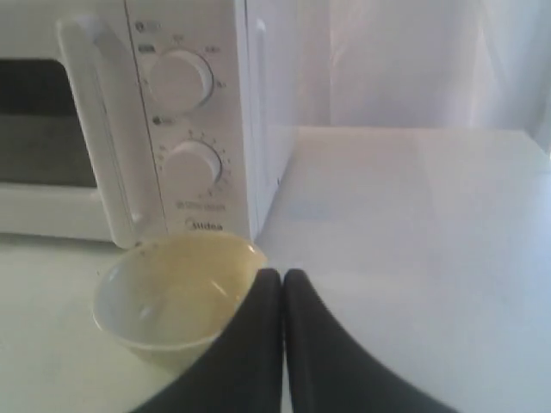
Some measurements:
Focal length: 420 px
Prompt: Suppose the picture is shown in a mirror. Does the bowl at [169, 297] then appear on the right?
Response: Yes

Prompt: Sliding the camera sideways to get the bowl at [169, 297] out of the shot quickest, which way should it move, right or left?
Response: Right

